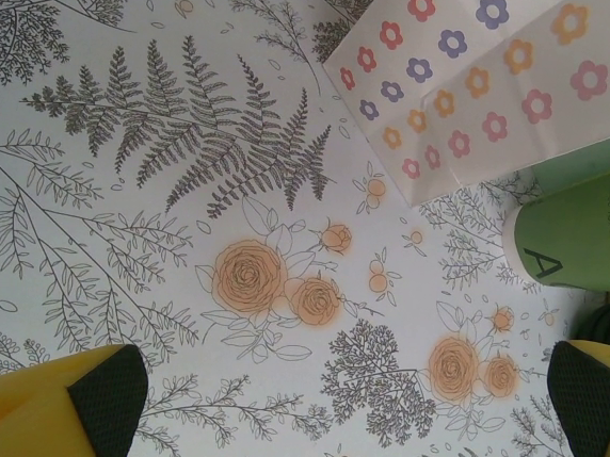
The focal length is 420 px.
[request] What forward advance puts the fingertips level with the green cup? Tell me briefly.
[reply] The along-axis distance from the fingertips to the green cup works out to 0.140 m.
